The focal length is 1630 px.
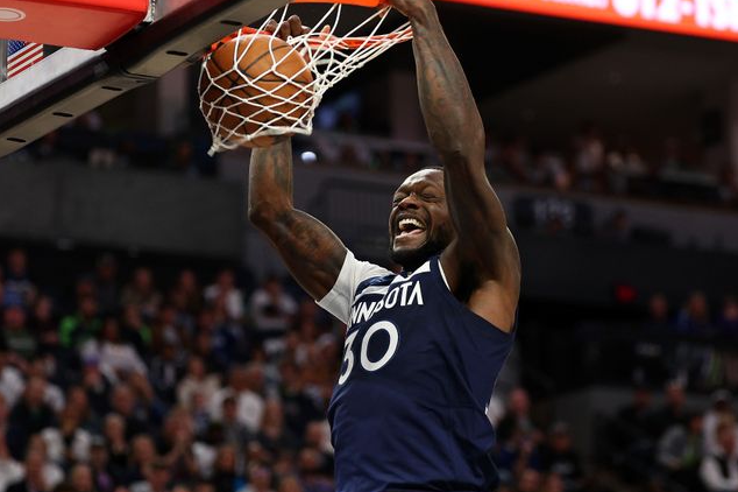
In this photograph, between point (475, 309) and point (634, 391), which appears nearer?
point (475, 309)

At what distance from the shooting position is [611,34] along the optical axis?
77.7 ft

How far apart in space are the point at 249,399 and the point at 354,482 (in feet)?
32.8

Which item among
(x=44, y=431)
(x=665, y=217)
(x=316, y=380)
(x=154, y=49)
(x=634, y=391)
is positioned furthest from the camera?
(x=665, y=217)

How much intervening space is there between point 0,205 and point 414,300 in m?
15.0

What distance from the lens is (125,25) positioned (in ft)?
14.3

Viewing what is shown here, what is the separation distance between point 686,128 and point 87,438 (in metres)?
17.3

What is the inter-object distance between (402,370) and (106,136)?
1565 centimetres

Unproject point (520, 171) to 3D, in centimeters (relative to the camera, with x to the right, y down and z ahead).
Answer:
(211, -102, 2266)

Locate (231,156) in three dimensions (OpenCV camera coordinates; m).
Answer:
(-1.73, -1.12, 20.50)

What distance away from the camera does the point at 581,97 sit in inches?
1048

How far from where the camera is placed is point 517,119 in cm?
2749

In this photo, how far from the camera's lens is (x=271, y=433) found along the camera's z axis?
14112 mm

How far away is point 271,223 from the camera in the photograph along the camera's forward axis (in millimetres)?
5181

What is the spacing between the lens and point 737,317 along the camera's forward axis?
20.0m

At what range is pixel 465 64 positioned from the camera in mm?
25666

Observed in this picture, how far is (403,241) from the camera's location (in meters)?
4.73

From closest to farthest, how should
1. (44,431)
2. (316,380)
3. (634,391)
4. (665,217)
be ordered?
(44,431), (316,380), (634,391), (665,217)

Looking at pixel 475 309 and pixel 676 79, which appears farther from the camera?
pixel 676 79

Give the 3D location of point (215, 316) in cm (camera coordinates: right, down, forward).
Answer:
(-154, 71, 1640)

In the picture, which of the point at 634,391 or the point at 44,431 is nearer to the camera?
the point at 44,431

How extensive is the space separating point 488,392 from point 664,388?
14719 mm

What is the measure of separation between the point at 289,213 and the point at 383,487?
111 centimetres
